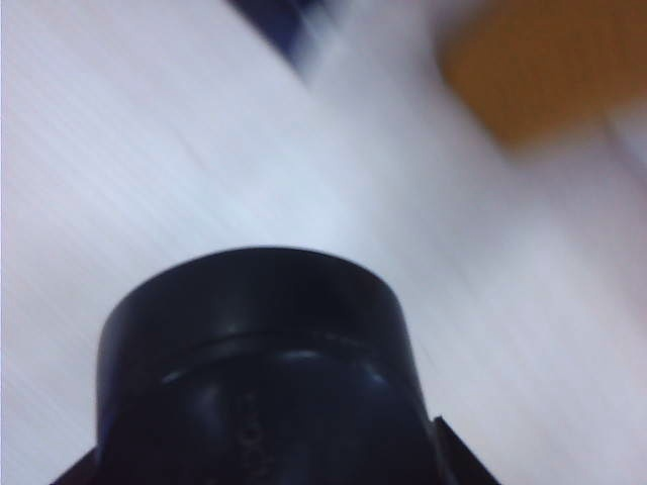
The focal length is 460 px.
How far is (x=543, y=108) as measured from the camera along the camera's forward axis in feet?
0.582

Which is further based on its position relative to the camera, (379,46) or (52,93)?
(379,46)

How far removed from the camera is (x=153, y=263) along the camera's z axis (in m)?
0.193

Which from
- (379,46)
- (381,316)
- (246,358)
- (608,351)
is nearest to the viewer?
(246,358)

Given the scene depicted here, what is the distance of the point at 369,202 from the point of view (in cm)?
21.0

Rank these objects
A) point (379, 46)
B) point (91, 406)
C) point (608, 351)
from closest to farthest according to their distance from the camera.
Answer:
point (91, 406) < point (379, 46) < point (608, 351)

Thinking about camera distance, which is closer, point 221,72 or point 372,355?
point 372,355

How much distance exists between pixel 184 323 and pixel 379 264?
0.144 meters

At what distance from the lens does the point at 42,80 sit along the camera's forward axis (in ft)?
0.606

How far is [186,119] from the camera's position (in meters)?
0.195

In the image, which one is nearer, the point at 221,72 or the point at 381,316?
the point at 381,316

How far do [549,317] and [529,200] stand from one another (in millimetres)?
58

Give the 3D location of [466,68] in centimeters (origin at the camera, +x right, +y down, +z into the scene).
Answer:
(5.7, -7.2, 19.3)

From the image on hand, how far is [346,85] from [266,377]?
0.541 ft

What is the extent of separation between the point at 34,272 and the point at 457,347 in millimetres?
186

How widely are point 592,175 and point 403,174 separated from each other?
0.099 meters

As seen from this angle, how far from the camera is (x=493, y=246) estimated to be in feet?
0.726

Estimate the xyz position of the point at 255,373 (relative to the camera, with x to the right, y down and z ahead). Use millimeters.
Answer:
(-11, 20, 70)

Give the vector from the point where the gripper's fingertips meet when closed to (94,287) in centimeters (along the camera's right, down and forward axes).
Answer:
(-8.7, -1.8, 9.3)

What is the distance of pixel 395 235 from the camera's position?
0.697 ft

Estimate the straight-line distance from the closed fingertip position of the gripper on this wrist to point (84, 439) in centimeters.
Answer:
13.7

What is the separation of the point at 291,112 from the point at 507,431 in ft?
0.596

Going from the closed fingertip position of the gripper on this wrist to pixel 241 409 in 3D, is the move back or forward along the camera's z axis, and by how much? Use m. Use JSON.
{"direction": "back", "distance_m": 0.025}

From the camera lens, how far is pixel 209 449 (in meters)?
0.070

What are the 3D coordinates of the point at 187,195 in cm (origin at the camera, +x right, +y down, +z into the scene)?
(-6.0, -1.9, 19.6)

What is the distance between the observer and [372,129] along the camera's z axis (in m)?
0.210

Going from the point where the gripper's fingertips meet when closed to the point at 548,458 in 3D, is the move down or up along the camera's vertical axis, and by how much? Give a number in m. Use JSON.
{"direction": "down", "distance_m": 0.069}
